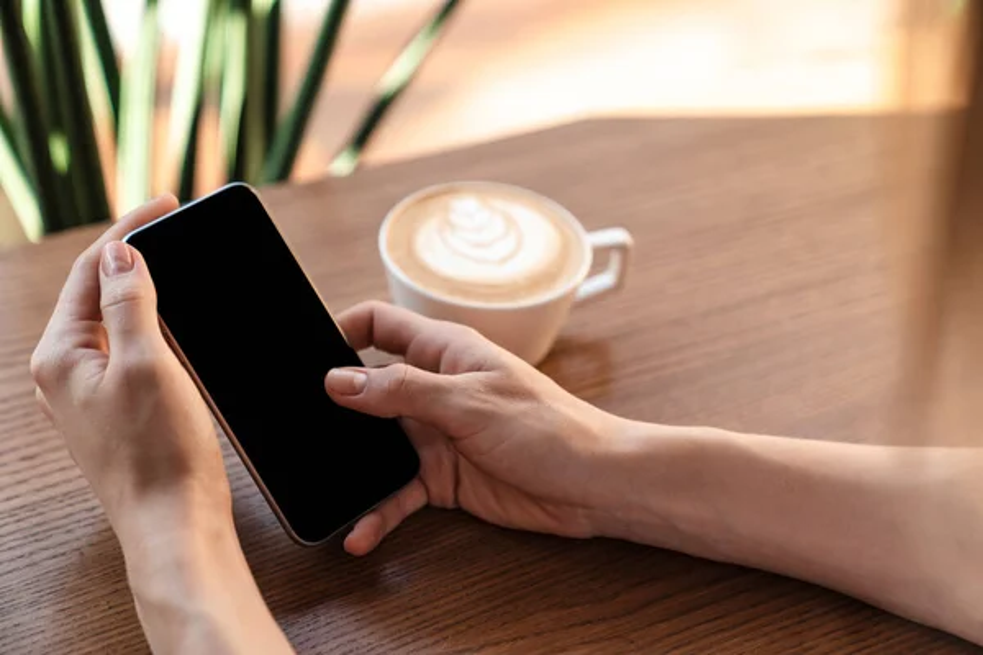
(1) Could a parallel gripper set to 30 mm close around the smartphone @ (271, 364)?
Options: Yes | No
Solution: No
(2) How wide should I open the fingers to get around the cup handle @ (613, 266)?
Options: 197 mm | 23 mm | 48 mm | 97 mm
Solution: 23 mm
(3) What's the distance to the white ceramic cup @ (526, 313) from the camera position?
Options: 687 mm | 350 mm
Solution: 687 mm
